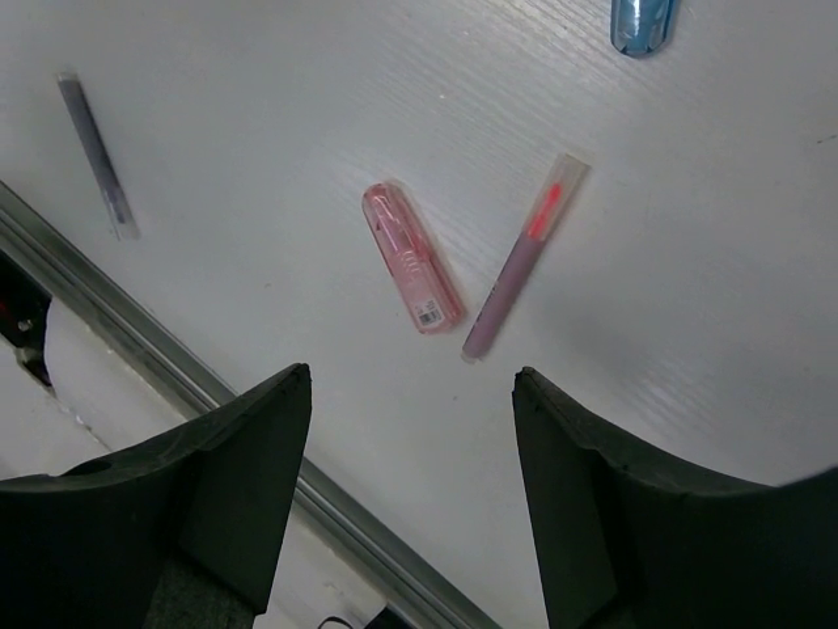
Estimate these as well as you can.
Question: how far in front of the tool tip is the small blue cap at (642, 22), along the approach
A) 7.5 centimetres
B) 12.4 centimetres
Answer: B

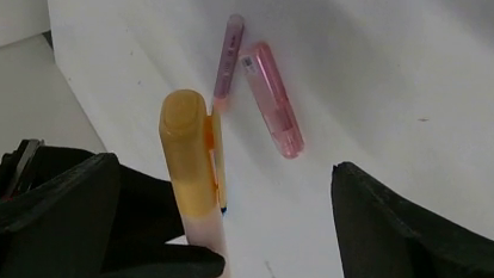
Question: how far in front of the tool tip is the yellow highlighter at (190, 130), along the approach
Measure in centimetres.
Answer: 0.7 centimetres

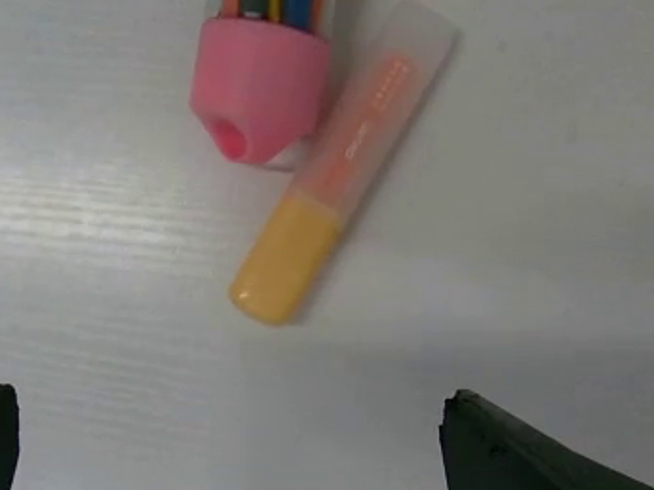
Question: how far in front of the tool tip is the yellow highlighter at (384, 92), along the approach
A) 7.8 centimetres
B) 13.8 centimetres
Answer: B

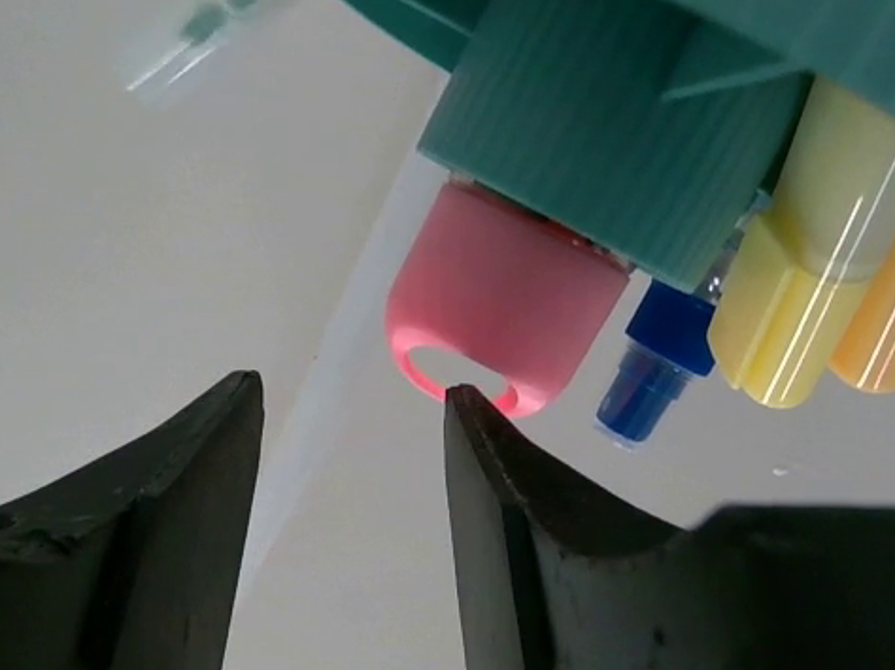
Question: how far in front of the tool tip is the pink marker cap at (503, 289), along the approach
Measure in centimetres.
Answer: 0.6 centimetres

